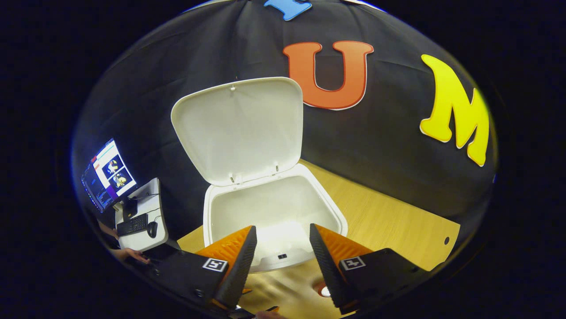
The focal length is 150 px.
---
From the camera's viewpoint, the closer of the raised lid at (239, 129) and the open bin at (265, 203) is the raised lid.
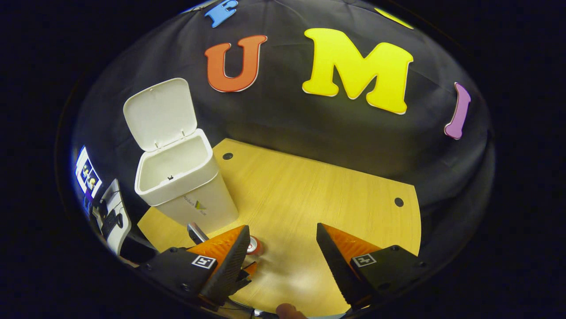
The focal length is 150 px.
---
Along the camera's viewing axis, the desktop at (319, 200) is 19.5 inches out.
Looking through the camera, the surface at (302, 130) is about 21.5 inches away.
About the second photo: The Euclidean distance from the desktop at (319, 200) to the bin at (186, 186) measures 16.9 inches.
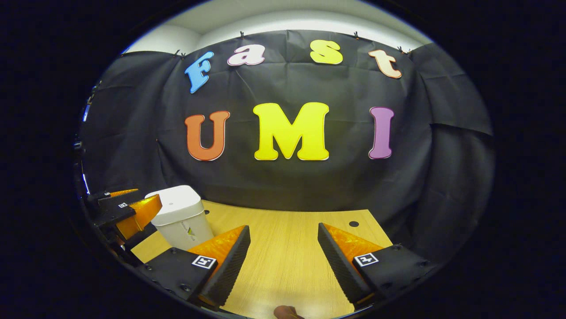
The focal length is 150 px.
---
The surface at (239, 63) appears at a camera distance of 24.7 inches.
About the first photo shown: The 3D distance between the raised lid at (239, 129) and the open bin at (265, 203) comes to 7.9 inches.
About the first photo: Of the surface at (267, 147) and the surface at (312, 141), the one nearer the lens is the surface at (267, 147).
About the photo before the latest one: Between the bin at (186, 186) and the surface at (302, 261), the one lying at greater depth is the surface at (302, 261).
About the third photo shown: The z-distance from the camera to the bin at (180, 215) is 11.3 inches.
